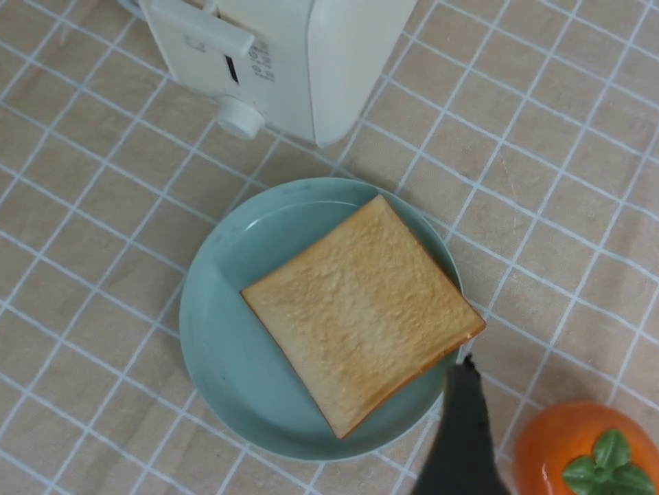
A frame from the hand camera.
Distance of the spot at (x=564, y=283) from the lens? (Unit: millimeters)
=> 424 mm.
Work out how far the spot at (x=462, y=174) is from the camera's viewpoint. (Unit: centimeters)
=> It's 45.0 cm away.
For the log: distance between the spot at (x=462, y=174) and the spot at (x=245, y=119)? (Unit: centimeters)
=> Close to 15.9 cm.
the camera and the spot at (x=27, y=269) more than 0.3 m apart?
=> yes
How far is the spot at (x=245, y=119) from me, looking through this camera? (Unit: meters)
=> That's 0.410 m.
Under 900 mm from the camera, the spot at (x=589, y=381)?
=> yes
